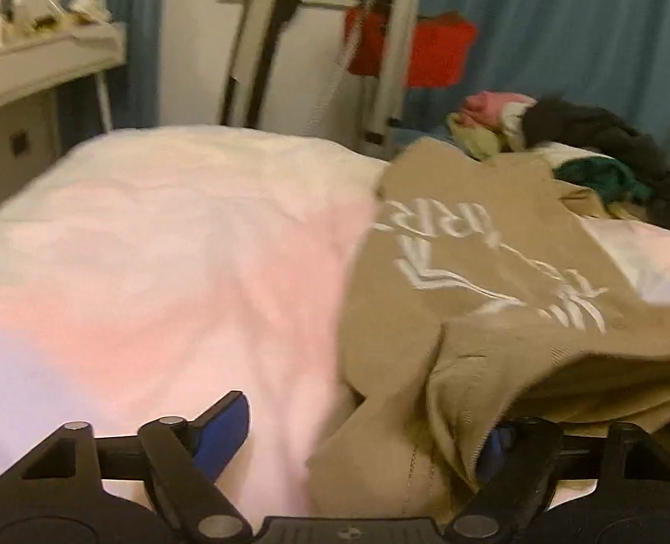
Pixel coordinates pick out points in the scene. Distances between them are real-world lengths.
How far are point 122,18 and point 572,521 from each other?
180.7 cm

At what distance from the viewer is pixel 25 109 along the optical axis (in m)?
1.29

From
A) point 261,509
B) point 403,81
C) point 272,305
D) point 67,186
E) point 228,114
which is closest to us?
point 261,509

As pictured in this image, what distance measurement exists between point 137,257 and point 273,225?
4.20 inches

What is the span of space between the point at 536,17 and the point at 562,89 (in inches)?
10.23

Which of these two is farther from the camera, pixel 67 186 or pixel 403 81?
pixel 403 81

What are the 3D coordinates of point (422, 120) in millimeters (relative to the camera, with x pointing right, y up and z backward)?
(287, 508, -1376)

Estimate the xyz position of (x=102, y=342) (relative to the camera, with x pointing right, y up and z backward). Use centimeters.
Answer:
(-12.9, -3.7, -21.4)

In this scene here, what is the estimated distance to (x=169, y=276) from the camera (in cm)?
26.6

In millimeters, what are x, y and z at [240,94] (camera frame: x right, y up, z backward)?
(-253, 475, -1078)

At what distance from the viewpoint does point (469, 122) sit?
1.17 meters

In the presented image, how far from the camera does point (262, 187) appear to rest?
1.264ft

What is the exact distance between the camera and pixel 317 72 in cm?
142.2

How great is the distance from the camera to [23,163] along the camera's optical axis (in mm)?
1356

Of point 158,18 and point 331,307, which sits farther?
point 158,18

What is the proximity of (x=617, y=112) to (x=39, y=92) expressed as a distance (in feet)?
7.08

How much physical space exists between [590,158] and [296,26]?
105.5cm

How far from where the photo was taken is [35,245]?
26.7 centimetres

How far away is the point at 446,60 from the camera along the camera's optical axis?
0.97m

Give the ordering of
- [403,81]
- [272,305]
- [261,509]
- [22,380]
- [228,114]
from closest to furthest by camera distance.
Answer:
1. [261,509]
2. [22,380]
3. [272,305]
4. [403,81]
5. [228,114]

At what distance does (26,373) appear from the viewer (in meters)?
0.18

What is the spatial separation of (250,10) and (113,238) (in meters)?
1.05

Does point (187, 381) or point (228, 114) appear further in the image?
point (228, 114)
